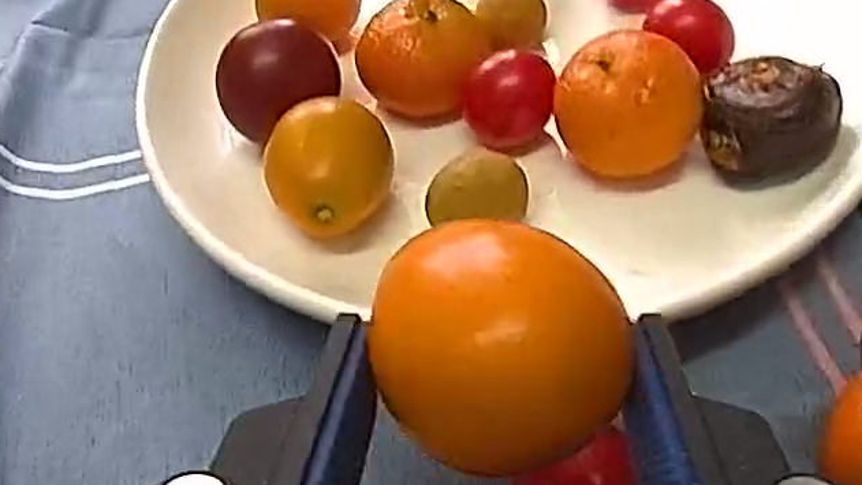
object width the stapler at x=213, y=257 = not in the image
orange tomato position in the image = x=496, y=362
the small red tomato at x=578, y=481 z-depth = 16.6 centimetres
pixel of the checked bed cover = not in the image
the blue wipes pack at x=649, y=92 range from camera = not visible
